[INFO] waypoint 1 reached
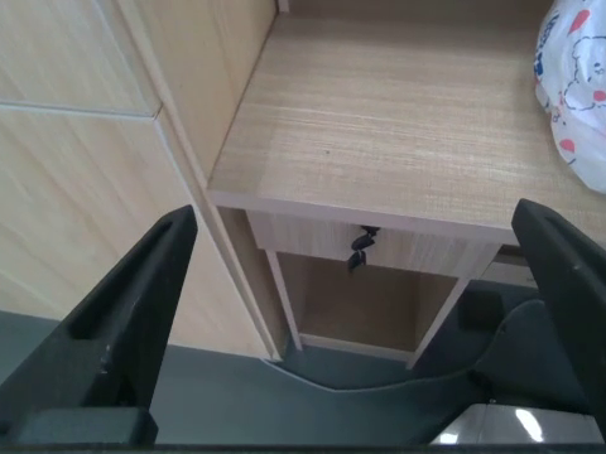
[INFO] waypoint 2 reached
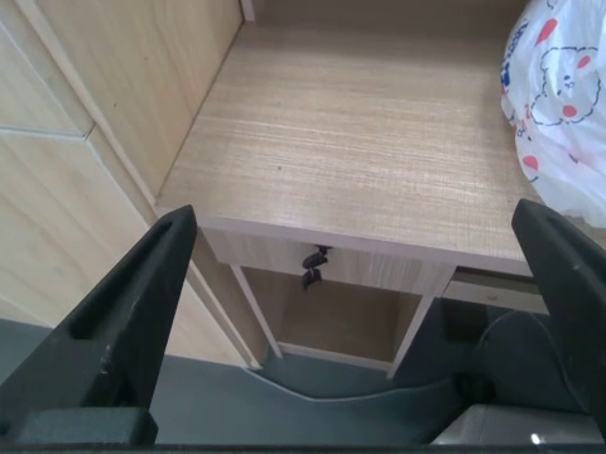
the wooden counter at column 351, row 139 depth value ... 43.2cm.
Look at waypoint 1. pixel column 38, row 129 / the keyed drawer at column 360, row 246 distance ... 30.9cm.
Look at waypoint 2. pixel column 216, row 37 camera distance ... 47.8cm.
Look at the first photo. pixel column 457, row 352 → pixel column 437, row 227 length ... 69.3cm.
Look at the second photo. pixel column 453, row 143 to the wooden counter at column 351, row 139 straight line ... 10.6cm.
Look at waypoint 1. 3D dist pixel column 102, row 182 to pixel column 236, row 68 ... 18.1cm.
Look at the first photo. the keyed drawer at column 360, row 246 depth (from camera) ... 42.5cm.
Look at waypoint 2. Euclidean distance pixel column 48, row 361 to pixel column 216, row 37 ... 47.4cm.
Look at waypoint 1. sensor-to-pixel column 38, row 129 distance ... 35.0cm.
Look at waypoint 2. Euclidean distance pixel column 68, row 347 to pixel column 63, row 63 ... 26.0cm.
